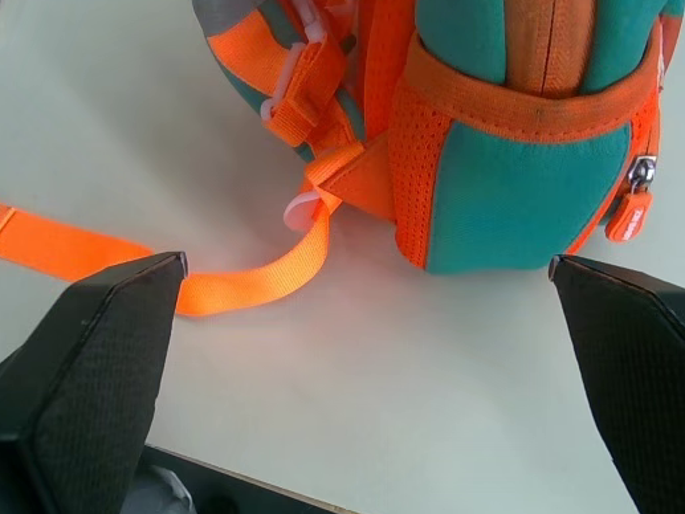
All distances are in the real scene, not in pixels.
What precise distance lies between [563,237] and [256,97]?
4.61 inches

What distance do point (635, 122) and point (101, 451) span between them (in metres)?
0.143

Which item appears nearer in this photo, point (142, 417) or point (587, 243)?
point (142, 417)

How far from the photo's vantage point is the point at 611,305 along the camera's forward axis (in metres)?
0.084

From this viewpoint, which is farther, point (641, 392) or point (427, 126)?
point (427, 126)

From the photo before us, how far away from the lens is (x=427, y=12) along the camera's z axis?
0.118 meters

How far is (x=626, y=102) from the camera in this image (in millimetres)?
125

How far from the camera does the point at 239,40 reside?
0.570 feet

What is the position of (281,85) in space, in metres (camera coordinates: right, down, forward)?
(-0.021, -0.060, 0.180)

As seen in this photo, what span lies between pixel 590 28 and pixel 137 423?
119mm

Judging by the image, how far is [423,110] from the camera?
136 millimetres

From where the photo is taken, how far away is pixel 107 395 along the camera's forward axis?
0.230 ft

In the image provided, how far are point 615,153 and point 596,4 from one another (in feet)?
0.138

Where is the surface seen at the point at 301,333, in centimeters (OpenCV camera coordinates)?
(-1.6, 2.9, 20.1)

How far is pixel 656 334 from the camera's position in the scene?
7.2cm

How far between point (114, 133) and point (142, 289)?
0.623 feet

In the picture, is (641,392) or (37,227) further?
(37,227)

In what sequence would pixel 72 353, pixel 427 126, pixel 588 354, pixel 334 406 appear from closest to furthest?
1. pixel 72 353
2. pixel 588 354
3. pixel 427 126
4. pixel 334 406

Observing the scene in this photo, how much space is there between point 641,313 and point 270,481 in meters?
0.143

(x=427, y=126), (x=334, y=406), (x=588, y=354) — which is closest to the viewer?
(x=588, y=354)

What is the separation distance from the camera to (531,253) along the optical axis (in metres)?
0.170

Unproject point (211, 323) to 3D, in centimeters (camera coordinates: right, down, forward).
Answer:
(-5.1, 2.6, 20.4)

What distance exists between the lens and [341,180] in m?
0.181
